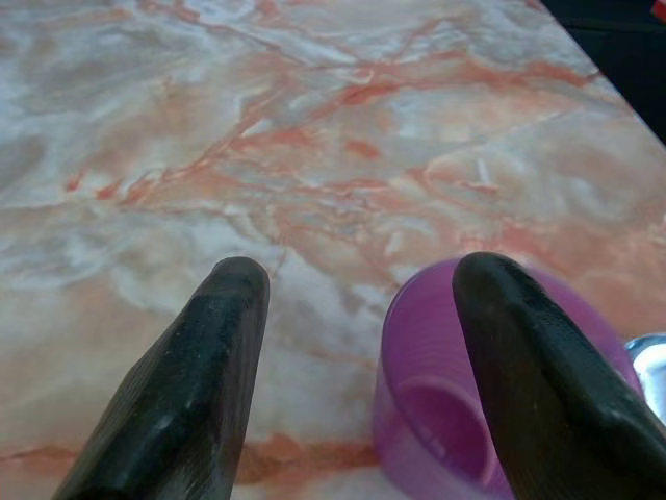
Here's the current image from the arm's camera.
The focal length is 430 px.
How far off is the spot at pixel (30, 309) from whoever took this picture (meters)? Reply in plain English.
The range from the camera to the spot at pixel (30, 309) is 0.21 m.
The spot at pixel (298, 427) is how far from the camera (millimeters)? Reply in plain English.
From the lens, the spot at pixel (298, 427) is about 181 mm away.
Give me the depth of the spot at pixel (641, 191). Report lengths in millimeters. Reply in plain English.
The spot at pixel (641, 191) appears at a camera distance of 312 mm.
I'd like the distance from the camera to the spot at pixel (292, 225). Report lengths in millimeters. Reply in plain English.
The distance between the lens and the spot at pixel (292, 225) is 258 mm.
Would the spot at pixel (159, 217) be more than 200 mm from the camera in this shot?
Yes.
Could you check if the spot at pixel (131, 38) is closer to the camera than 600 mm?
Yes.
